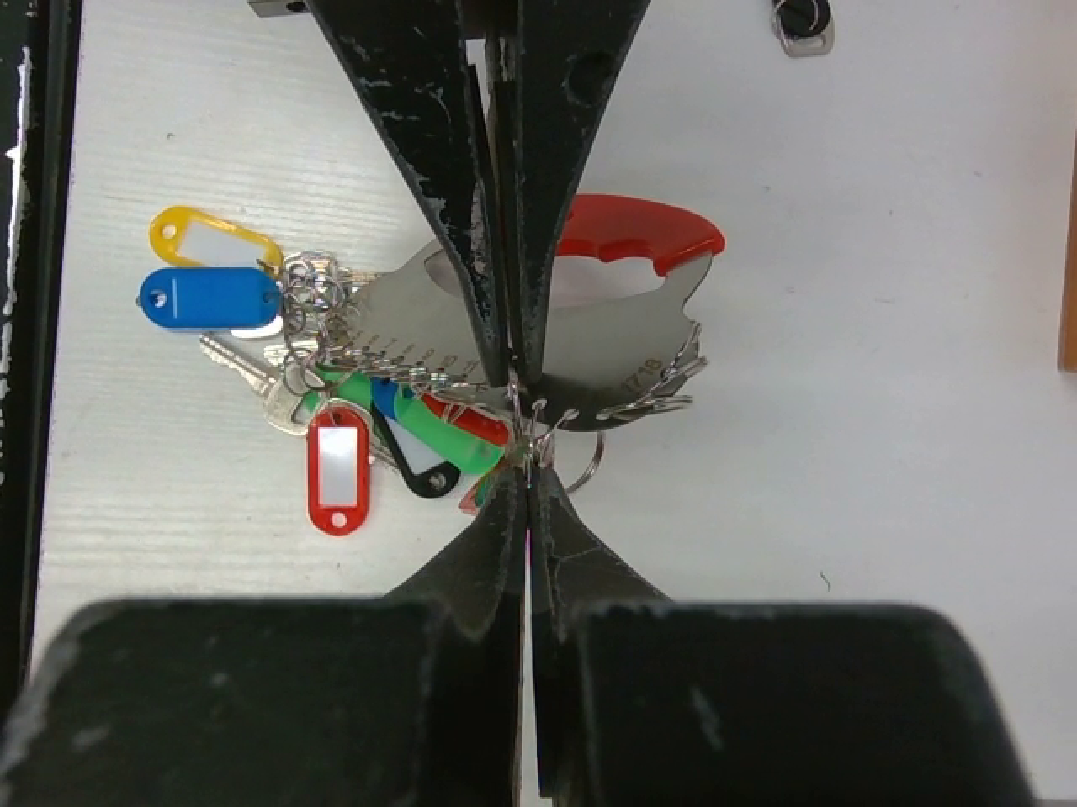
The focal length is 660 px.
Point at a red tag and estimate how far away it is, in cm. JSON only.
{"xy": [339, 436], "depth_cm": 24.3}
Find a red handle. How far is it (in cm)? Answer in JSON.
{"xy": [611, 227], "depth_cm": 18.0}
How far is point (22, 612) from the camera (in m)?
0.232
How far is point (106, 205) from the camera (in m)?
0.236
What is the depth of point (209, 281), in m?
0.234
